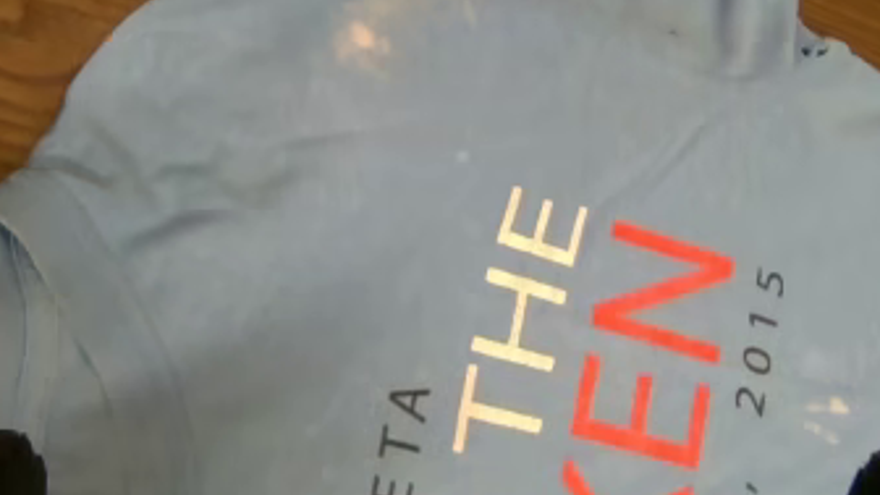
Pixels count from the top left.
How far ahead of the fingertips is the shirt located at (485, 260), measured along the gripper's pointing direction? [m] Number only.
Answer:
0.197
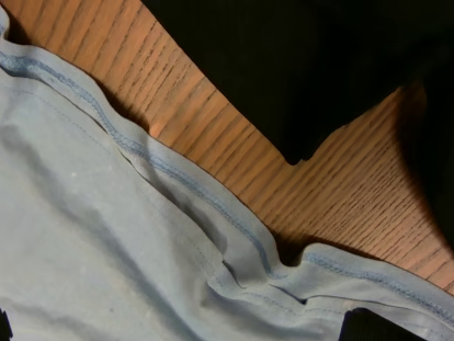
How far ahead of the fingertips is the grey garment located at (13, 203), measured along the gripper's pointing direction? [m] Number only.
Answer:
0.144
